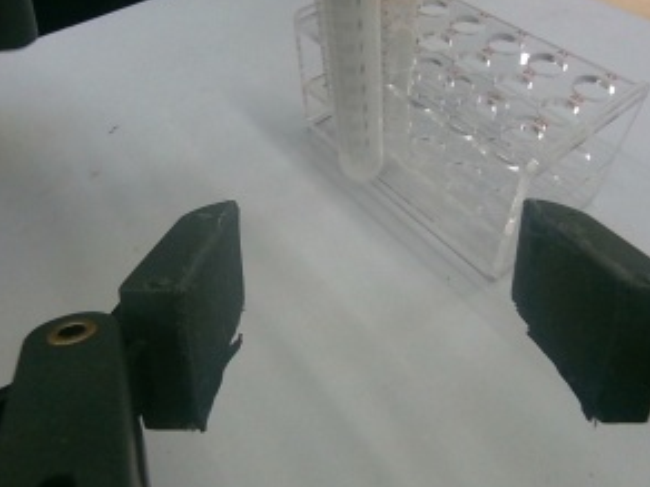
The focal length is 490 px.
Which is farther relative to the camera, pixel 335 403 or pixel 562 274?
pixel 335 403

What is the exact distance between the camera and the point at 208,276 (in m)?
0.083

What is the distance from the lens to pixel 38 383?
6.2cm

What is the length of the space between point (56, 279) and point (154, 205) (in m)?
0.062

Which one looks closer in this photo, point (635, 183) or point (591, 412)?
point (591, 412)

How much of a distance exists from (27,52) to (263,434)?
361mm

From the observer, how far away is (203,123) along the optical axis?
0.317 metres

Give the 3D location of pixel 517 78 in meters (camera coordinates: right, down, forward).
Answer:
(0.085, -0.073, 0.209)

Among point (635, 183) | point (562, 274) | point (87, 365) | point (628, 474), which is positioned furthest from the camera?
point (635, 183)

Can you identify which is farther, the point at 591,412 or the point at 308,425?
the point at 308,425

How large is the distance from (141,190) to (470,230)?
0.186 m

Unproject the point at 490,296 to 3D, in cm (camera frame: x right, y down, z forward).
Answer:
(7.8, 2.5, 22.4)

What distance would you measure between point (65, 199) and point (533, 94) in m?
0.255

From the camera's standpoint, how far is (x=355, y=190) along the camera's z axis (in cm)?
27.2

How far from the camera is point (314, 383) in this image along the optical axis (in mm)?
206

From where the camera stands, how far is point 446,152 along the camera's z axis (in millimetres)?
208

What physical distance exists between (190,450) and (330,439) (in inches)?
2.19

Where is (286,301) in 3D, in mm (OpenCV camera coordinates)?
(-18, 27, 231)

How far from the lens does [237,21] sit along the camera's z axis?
393mm

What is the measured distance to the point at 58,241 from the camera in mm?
265

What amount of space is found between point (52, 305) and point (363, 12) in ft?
0.666

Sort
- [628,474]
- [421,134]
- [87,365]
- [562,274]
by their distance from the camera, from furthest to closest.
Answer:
[421,134], [628,474], [562,274], [87,365]

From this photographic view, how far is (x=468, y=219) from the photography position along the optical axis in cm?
22.6
